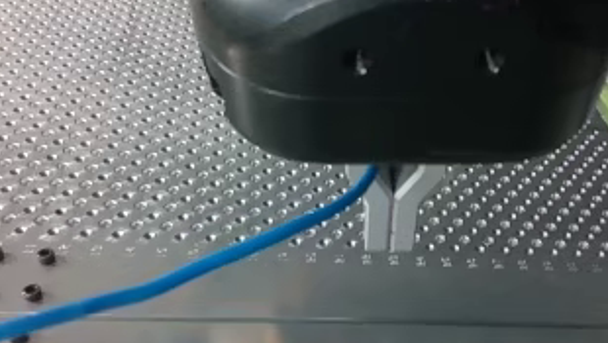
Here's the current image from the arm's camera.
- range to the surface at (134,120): 517 mm
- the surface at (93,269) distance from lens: 381 mm
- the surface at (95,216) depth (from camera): 419 mm
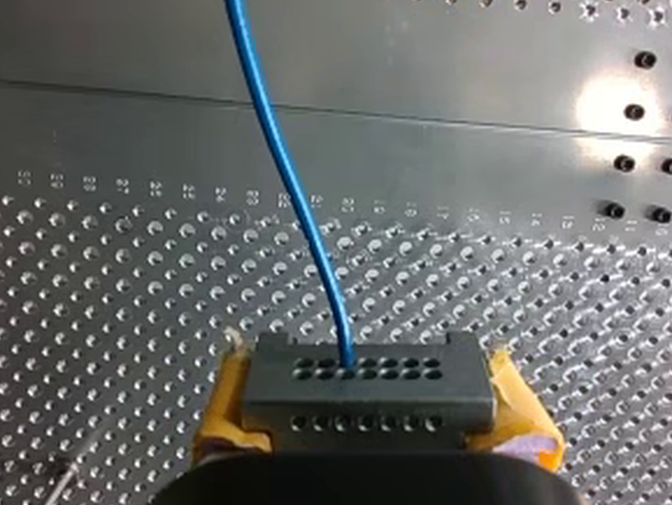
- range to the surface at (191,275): 454 mm
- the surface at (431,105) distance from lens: 423 mm
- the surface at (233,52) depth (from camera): 417 mm
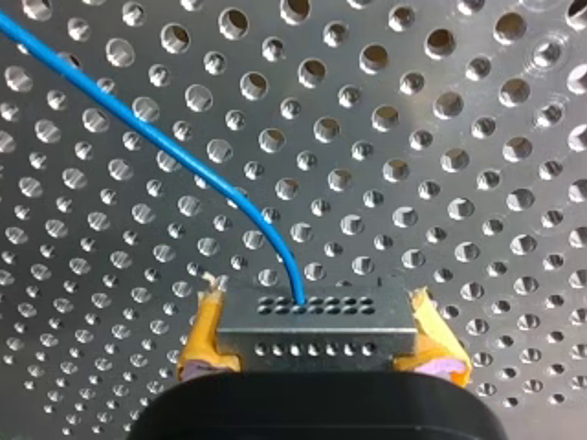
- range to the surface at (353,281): 227 mm
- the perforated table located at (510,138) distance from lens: 183 mm
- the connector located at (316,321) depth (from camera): 122 mm
